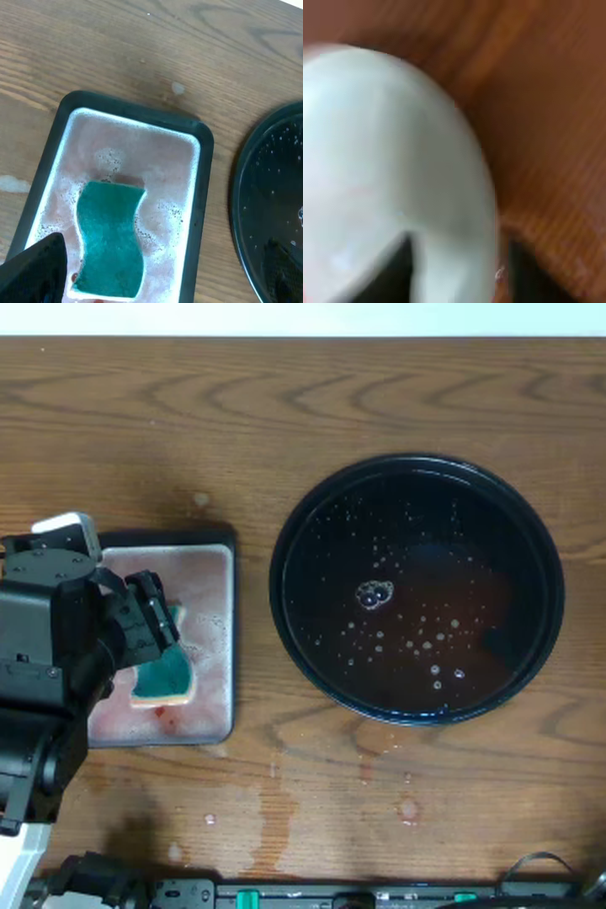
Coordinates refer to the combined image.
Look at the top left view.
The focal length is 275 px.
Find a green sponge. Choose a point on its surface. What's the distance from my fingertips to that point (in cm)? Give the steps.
Where the fingertips would meet: pixel (162, 248), depth ≈ 9.5 cm
Green sponge: pixel (111, 240), depth ≈ 28.9 cm
Forward = object depth - fingertip depth = 28.9 - 9.5 = 19.4 cm
Right of the fingertips ≈ -5.6 cm
Down from the fingertips ≈ 6.0 cm
Straight-line distance = sqrt(forward^2 + right^2 + down^2) = sqrt(19.4^2 + (-5.6)^2 + 6.0^2) = 21.1 cm
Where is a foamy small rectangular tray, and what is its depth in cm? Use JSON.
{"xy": [139, 108], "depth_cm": 34.2}
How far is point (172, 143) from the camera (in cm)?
36.0
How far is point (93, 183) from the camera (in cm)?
30.1
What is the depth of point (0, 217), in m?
0.297
